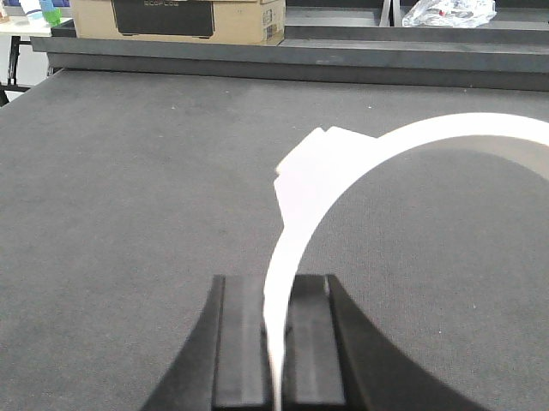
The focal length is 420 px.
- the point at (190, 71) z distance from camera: 42.8 inches
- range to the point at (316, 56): 39.1 inches
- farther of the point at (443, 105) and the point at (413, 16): The point at (413, 16)
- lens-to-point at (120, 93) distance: 39.5 inches
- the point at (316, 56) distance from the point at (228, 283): 37.7 inches
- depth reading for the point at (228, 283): 4.2 inches
